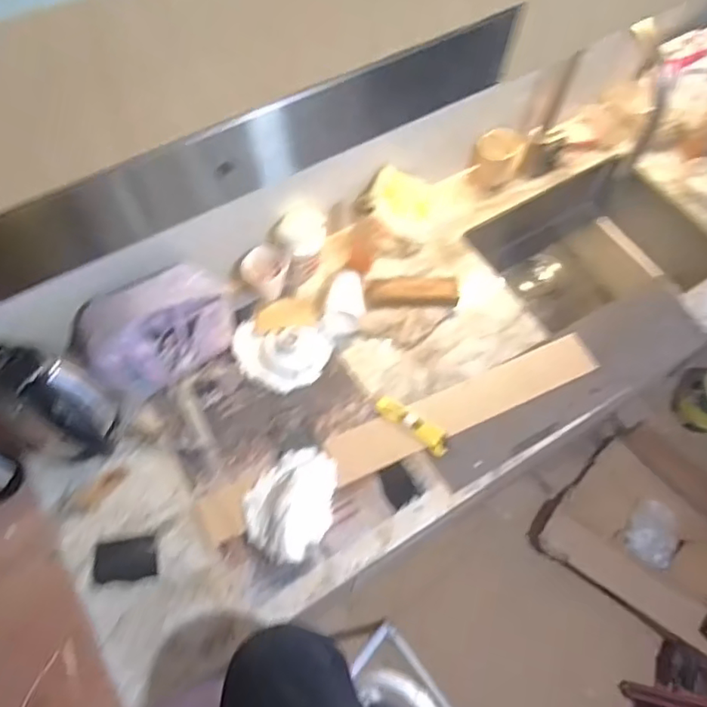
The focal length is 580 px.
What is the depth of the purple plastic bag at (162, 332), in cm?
97.4
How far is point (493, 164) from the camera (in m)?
1.183
